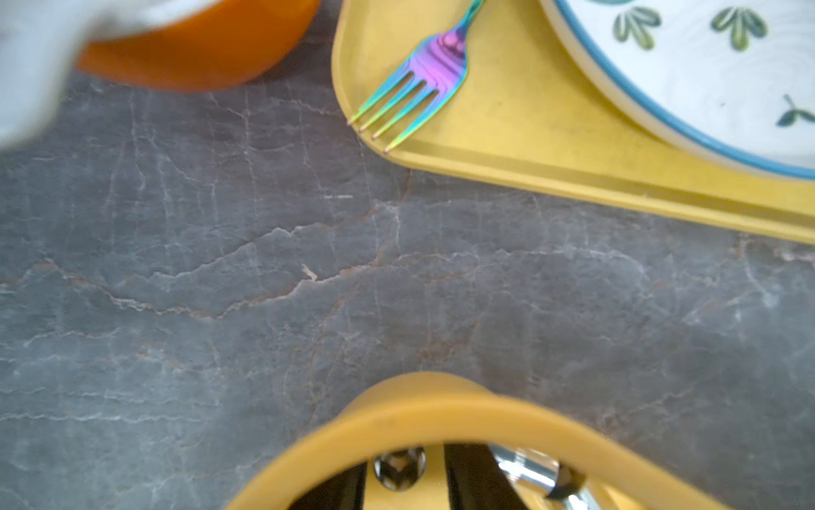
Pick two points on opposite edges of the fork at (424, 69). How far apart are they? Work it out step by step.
Actual span ≈ 2.3 cm
Opposite edges: (409, 55), (452, 96)
Span in pixels = √((452 − 409)² + (96 − 55)²) = 59 px
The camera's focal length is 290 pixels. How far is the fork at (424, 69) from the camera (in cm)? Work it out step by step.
Depth = focal length × actual span ÷ span in pixels = 290 × 2.3 ÷ 59 = 11.3 cm
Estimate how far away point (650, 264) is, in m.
0.114
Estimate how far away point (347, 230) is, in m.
0.113
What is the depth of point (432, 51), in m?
0.114
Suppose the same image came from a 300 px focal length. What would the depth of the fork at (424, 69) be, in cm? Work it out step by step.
Depth = focal length × actual span ÷ span in pixels = 300 × 2.3 ÷ 59 = 11.7 cm
